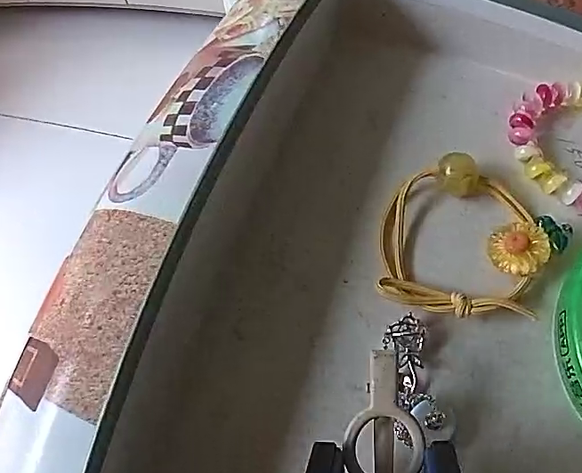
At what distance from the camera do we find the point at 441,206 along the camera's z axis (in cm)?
16.3

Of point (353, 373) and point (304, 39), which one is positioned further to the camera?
point (304, 39)

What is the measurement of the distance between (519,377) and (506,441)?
0.061 feet

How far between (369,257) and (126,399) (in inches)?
3.10

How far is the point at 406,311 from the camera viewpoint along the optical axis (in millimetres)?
149

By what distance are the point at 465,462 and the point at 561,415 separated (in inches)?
1.21

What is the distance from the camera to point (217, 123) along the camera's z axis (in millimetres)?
190

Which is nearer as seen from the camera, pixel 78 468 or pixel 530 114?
pixel 78 468

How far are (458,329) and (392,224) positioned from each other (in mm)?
37

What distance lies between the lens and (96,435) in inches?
4.39

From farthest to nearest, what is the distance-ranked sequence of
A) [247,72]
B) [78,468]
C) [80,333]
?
[247,72], [80,333], [78,468]

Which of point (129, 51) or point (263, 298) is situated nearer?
point (263, 298)

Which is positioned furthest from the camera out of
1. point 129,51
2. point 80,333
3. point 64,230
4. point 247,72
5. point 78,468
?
point 129,51

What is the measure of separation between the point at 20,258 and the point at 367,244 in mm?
854

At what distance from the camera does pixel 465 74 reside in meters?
0.19

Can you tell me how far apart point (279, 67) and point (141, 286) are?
0.08 m

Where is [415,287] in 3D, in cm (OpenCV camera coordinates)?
(3.4, 1.4, 14.7)

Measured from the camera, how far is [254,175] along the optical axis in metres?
0.16

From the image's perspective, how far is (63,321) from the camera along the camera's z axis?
0.17m

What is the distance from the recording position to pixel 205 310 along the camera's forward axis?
15.0 cm

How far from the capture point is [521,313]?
146mm

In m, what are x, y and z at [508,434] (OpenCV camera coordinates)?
(0.057, 0.052, 0.131)

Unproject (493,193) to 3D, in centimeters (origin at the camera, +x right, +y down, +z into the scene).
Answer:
(6.1, -1.4, 16.0)
